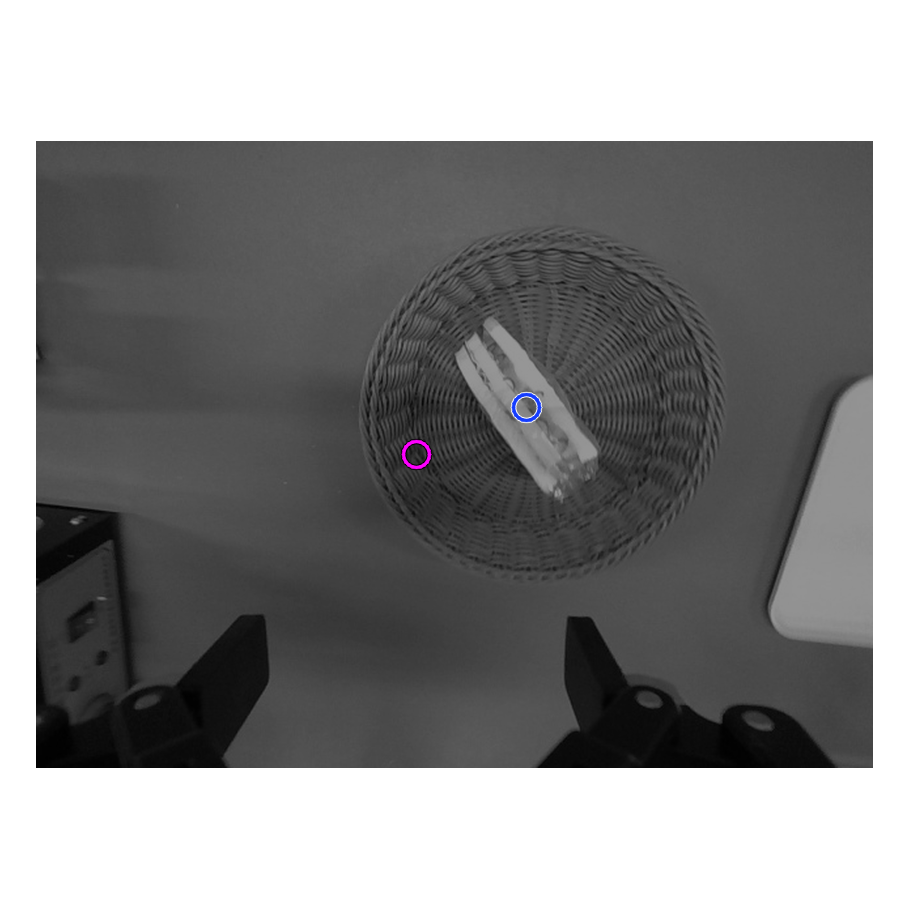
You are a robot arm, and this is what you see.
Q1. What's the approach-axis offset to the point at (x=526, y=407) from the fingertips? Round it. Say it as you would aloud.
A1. twenty-one centimetres

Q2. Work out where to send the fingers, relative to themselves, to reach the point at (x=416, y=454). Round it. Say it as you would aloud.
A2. left: two centimetres, up: one centimetre, forward: thirty-one centimetres

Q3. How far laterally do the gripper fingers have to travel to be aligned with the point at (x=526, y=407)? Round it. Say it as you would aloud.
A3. right: six centimetres

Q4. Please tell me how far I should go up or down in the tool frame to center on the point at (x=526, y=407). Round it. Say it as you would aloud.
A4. up: six centimetres

